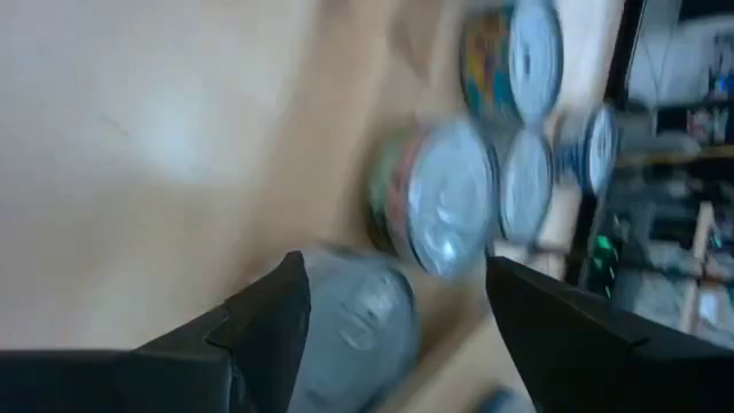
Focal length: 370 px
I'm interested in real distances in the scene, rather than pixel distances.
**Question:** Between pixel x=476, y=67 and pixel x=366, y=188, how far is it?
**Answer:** Around 10.8 cm.

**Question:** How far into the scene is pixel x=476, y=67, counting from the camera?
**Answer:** Around 22.7 cm.

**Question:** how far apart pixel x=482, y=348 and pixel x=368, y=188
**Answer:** Around 11.0 cm.

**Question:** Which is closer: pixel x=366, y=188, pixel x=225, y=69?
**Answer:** Pixel x=225, y=69.

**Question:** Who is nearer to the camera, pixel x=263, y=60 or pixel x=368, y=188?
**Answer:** Pixel x=263, y=60.

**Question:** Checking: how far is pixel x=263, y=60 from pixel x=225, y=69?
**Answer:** Around 1.6 cm.

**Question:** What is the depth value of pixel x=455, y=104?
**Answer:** Around 23.9 cm.

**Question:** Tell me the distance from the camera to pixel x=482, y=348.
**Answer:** Around 20.7 cm.

